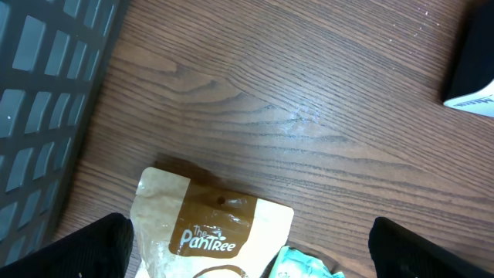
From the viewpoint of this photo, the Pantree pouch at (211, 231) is 22.8 centimeters away.
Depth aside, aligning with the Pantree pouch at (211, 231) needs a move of 3.2 centimeters to the left and 10.3 centimeters down.
